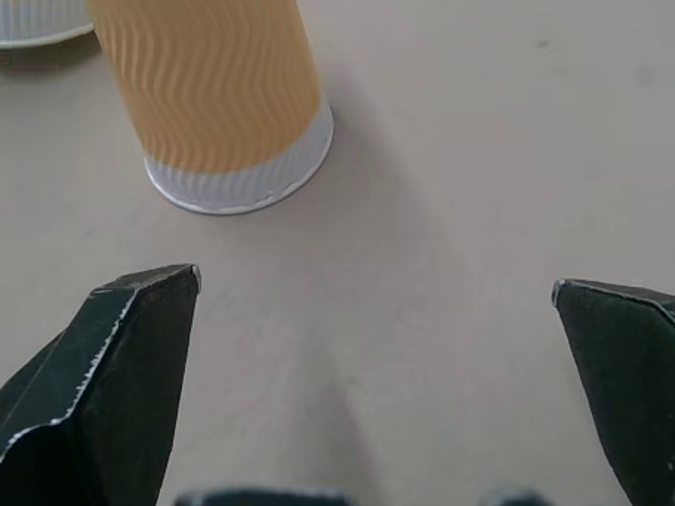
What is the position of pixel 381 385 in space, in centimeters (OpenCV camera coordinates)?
(1.2, 3.6, 16.1)

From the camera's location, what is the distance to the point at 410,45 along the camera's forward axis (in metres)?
0.24

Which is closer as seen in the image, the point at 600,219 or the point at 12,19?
the point at 600,219

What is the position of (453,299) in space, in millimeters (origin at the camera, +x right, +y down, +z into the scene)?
(34, 14, 173)

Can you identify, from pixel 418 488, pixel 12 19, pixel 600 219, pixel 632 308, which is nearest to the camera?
pixel 632 308

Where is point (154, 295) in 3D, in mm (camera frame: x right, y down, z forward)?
(-25, 6, 80)

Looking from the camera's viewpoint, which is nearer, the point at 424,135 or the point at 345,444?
the point at 345,444

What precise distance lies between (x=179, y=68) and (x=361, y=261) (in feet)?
0.25

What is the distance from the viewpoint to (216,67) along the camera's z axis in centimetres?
16.1

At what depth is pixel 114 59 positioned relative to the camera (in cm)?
16.5

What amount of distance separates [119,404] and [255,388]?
101mm

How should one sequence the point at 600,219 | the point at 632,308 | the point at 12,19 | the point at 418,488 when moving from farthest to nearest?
the point at 12,19 → the point at 600,219 → the point at 418,488 → the point at 632,308

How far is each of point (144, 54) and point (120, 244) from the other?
68 millimetres

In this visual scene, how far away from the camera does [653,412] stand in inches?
2.99

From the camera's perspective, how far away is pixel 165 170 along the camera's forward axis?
0.19m

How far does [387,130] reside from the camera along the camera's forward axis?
0.21 metres

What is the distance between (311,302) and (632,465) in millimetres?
110

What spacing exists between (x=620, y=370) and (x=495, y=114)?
149mm

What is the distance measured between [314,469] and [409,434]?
26mm

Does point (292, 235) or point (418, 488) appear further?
point (292, 235)

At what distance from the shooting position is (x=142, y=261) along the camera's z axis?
0.635ft

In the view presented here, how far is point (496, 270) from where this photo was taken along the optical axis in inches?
6.98

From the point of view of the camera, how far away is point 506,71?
0.23 meters
